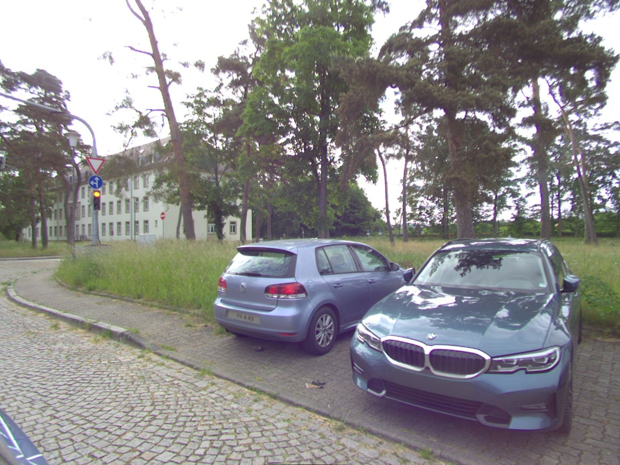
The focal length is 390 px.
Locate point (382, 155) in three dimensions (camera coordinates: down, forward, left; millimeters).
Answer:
(-1640, 8419, -1574)

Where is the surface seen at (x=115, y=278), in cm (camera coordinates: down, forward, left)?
(120, 1047, 527)

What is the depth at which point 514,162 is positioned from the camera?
9492 millimetres

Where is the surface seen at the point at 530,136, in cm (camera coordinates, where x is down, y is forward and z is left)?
(-255, 1053, -600)

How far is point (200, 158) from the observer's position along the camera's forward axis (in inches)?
1306

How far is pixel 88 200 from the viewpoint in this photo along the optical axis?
72246 mm

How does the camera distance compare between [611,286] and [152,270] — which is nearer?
[611,286]

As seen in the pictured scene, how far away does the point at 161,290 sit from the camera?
7975 millimetres

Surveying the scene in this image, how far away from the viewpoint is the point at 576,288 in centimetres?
382

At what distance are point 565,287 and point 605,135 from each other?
51.2 meters

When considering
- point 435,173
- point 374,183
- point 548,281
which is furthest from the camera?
point 435,173

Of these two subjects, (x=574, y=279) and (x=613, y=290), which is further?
(x=613, y=290)

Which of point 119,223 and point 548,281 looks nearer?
point 548,281

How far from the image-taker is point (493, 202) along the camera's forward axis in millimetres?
10929

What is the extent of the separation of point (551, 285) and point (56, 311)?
28.5 ft

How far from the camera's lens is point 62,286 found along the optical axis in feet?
39.1

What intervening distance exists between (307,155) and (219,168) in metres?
10.5

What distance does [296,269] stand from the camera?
4916 millimetres

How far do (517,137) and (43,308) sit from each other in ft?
40.5

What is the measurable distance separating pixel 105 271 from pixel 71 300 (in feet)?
4.97

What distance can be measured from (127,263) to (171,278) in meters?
2.18

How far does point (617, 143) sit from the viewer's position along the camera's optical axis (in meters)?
43.6

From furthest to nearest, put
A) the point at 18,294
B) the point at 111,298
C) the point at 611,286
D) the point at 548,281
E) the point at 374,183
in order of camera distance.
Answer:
the point at 374,183
the point at 18,294
the point at 111,298
the point at 611,286
the point at 548,281
